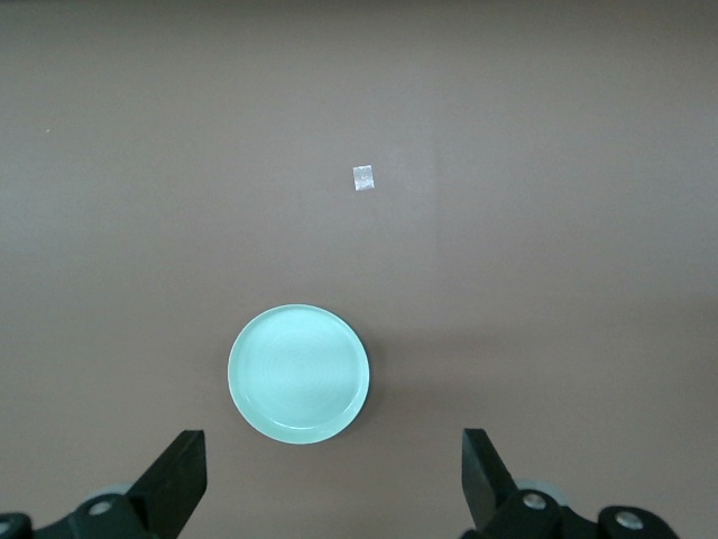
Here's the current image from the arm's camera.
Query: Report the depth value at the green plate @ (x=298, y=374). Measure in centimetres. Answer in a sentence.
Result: The camera is separated from the green plate @ (x=298, y=374) by 57.6 cm.
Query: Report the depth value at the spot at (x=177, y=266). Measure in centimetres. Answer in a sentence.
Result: The camera is separated from the spot at (x=177, y=266) by 57.4 cm.
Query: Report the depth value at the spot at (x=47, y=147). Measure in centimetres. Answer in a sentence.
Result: The camera is separated from the spot at (x=47, y=147) by 56.4 cm.
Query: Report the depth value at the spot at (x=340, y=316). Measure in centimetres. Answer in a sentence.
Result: The camera is separated from the spot at (x=340, y=316) by 57.2 cm.
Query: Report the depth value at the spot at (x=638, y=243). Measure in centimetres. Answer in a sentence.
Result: The camera is separated from the spot at (x=638, y=243) by 54.8 cm.
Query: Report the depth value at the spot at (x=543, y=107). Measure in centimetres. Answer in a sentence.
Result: The camera is separated from the spot at (x=543, y=107) by 53.7 cm.
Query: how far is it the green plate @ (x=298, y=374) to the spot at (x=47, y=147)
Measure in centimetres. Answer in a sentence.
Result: The real-world distance between the green plate @ (x=298, y=374) and the spot at (x=47, y=147) is approximately 44.4 cm.
